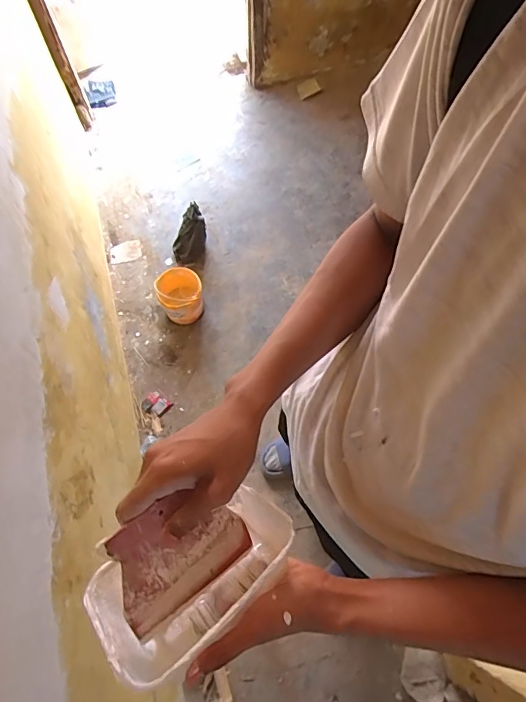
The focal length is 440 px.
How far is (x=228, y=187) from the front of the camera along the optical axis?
6.162 feet

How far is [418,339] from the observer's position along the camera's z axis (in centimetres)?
30.5

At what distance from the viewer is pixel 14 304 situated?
2.508ft

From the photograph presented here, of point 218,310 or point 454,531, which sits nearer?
point 454,531

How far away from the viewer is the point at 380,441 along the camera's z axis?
1.266 ft

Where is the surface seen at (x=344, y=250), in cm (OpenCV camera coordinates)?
(7.8, -9.8, 43.9)

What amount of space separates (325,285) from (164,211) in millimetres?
1532

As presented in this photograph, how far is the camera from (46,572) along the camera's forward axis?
63.3 cm

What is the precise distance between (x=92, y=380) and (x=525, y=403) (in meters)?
1.026

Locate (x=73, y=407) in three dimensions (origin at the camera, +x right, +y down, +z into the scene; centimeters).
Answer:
(-40.7, 12.1, 91.4)

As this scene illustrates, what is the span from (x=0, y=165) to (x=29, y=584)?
0.765 m

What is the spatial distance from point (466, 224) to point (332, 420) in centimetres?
24.9

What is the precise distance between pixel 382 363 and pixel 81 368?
85.4 cm

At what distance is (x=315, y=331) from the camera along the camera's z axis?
0.416 metres

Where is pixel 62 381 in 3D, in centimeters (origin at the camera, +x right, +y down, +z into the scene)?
(-41.9, 6.4, 88.8)

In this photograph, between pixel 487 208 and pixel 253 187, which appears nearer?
pixel 487 208

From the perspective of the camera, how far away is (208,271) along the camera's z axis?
5.540ft

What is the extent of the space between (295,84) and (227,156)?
47.5 centimetres

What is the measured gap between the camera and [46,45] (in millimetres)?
1536

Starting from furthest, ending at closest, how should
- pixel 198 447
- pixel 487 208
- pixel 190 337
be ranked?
pixel 190 337 → pixel 198 447 → pixel 487 208

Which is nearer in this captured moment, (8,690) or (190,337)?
(8,690)

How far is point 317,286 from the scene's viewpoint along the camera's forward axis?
1.389 ft

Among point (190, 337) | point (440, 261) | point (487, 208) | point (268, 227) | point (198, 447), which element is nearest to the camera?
point (487, 208)
